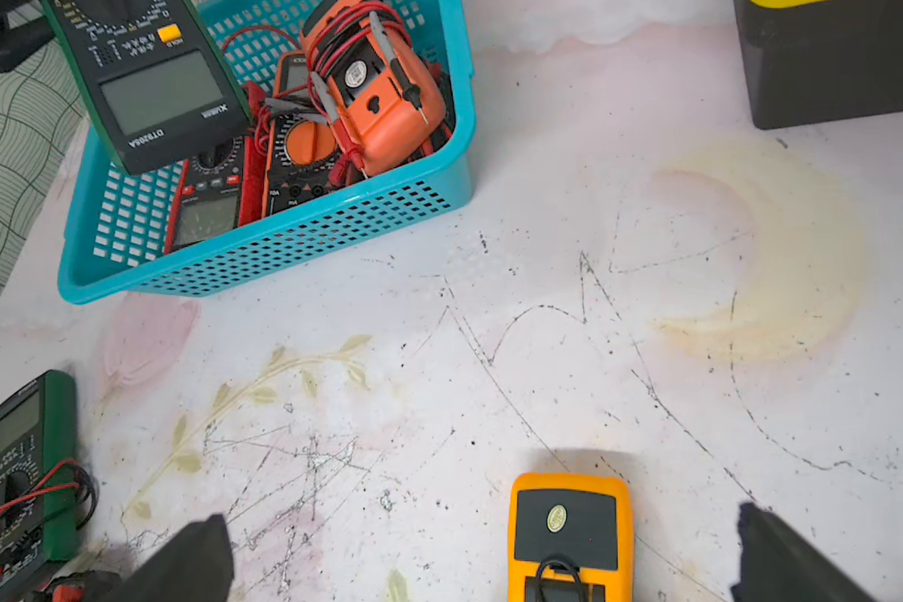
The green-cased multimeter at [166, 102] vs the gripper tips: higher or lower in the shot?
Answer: Higher
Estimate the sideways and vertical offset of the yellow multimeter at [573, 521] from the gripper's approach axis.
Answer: Right by 5.4 centimetres, down by 17.5 centimetres
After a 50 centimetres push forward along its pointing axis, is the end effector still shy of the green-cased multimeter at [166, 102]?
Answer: No
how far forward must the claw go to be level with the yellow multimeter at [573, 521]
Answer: About 13.9 centimetres
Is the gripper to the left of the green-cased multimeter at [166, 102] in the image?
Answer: No
